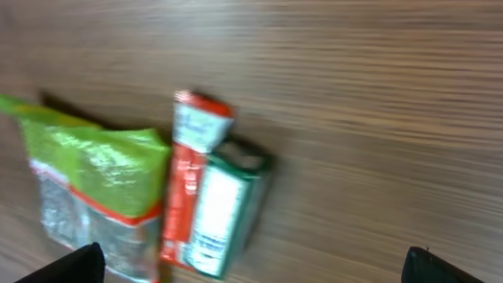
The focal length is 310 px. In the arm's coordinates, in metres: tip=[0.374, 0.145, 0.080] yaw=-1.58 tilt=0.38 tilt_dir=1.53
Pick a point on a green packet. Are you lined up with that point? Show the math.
Green packet: pixel (238, 168)
Where the gripper would land: (316, 148)
Gap right in the image ≈ -0.036 m
Gap up in the image ≈ -0.009 m
Image right, in the arm's axes = (cos(yaw), sin(yaw)) = (cos(-1.58), sin(-1.58)) = (-0.009, -1.000)
Image up, in the arm's axes = (-sin(yaw), cos(yaw)) = (1.000, -0.009)
Move = gap right · image right + gap up · image up = -0.036 · (-0.009, -1.000) + (-0.009) · (1.000, -0.009) = (-0.009, 0.036) m
Goal = tip + move = (0.374, 0.145) + (-0.009, 0.036) = (0.365, 0.181) m
Distance to move = √((-0.009)² + 0.036²) = 0.037 m
Lined up (within 0.02 m)? 0.037 ≥ 0.02, so no
